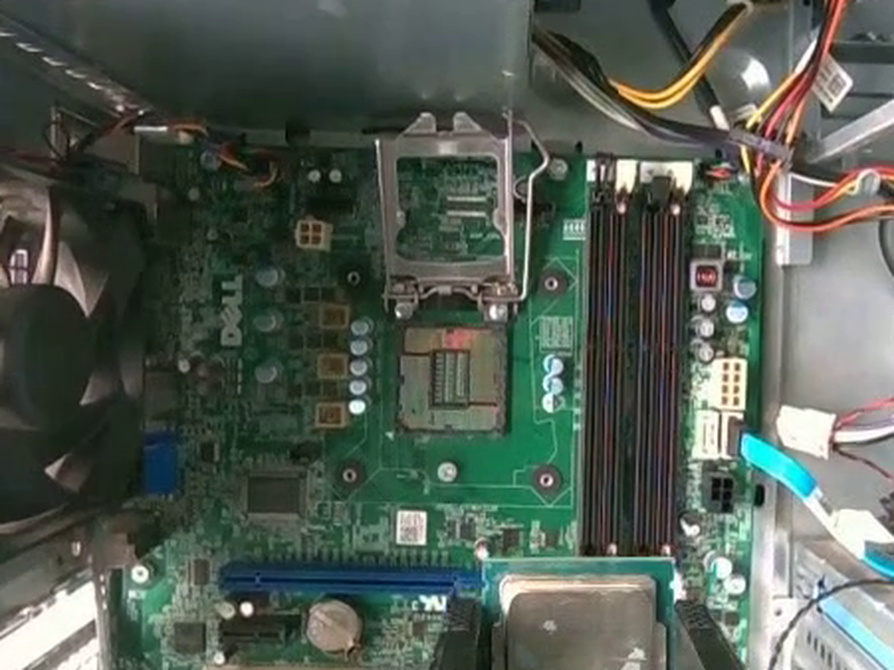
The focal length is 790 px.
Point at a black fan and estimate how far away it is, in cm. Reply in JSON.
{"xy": [28, 373], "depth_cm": 18.9}
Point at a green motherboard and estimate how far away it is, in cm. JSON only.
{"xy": [349, 437], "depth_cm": 29.7}
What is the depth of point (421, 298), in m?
0.29
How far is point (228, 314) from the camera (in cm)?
29.5
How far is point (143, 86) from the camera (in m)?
0.25
